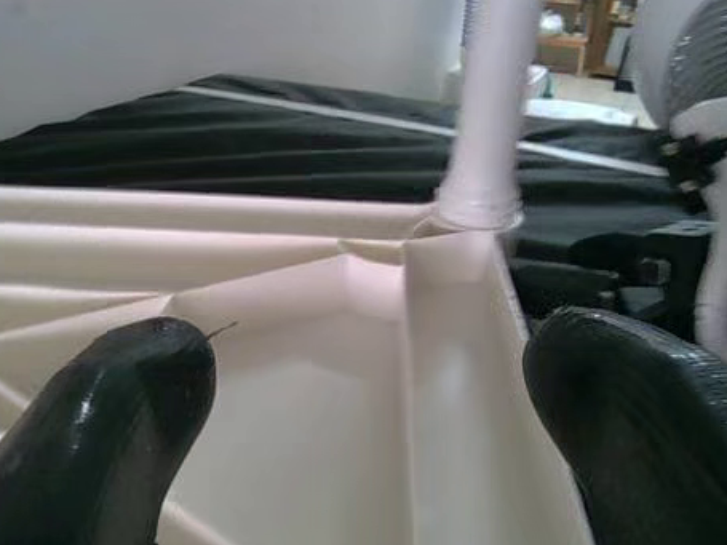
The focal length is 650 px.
closer: the spot at pixel (157, 400) or the spot at pixel (550, 363): the spot at pixel (157, 400)
depth of the spot at pixel (194, 425): 9.3 cm
the spot at pixel (74, 473) distance to camera: 5.9 cm
depth at the spot at pixel (671, 493): 6.9 cm
estimated depth of the spot at pixel (667, 457): 7.0 cm
the spot at pixel (639, 517) distance to camera: 7.4 cm
